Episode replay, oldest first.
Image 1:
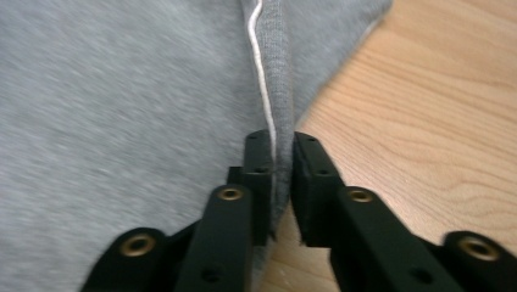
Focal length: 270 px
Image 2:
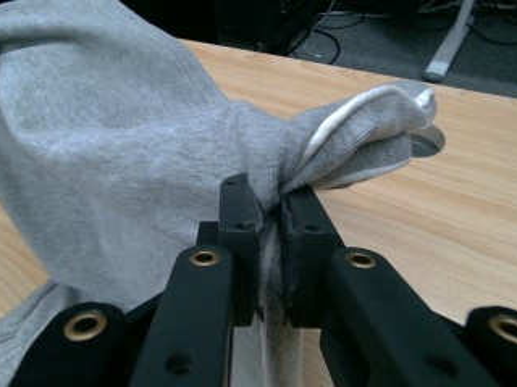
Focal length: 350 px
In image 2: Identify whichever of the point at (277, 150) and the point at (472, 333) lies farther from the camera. the point at (277, 150)
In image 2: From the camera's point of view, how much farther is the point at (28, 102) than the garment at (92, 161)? ~0.8 inches
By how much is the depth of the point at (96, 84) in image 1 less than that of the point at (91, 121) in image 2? 1.3 inches
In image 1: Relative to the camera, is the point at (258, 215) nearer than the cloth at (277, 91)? yep
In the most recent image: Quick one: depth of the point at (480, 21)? ~62.4 inches
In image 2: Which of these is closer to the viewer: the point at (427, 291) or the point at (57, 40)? the point at (57, 40)
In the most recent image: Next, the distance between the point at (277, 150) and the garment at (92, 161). ~2.6 inches
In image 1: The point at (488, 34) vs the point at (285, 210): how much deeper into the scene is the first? ~2.6 inches
